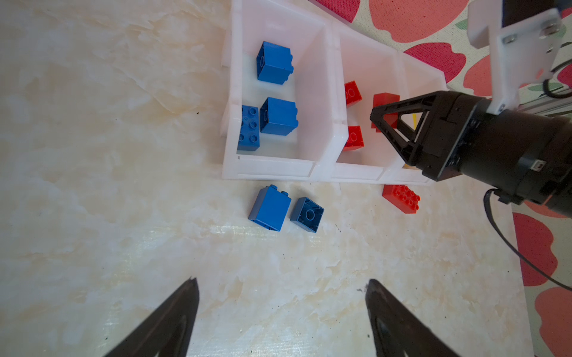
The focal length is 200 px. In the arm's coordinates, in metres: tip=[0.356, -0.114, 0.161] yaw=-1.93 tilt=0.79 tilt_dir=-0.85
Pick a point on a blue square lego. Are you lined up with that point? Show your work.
Blue square lego: pixel (271, 206)
Going straight down, the gripper lands at: (226, 250)
Gap right in the image ~ 0.040 m
Gap up in the image ~ 0.045 m
Image right, in the arm's axes = (cos(yaw), sin(yaw)) = (cos(-1.93), sin(-1.93)) = (-0.352, -0.936)
Image up, in the arm's axes = (-sin(yaw), cos(yaw)) = (0.936, -0.352)
Move = gap right * image right + gap up * image up = 0.040 * (-0.352, -0.936) + 0.045 * (0.936, -0.352) = (0.028, -0.053) m
Target = tip + move = (0.356, -0.114) + (0.028, -0.053) = (0.384, -0.167) m
Length of the move = sqrt(0.028**2 + (-0.053)**2) = 0.060 m
Lined up (within 0.02 m)? 0.060 >= 0.02, so no
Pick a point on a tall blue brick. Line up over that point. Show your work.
Tall blue brick: pixel (249, 138)
Going straight down, the gripper lands at: (226, 250)
Gap right in the image ~ 0.015 m
Gap up in the image ~ 0.119 m
Image right, in the arm's axes = (cos(yaw), sin(yaw)) = (cos(-1.93), sin(-1.93)) = (-0.352, -0.936)
Image up, in the arm's axes = (-sin(yaw), cos(yaw)) = (0.936, -0.352)
Move = gap right * image right + gap up * image up = 0.015 * (-0.352, -0.936) + 0.119 * (0.936, -0.352) = (0.106, -0.056) m
Target = tip + move = (0.356, -0.114) + (0.106, -0.056) = (0.462, -0.170) m
Length of the move = sqrt(0.106**2 + (-0.056)**2) = 0.120 m
Lined up before moving (within 0.02 m)? 0.120 >= 0.02, so no
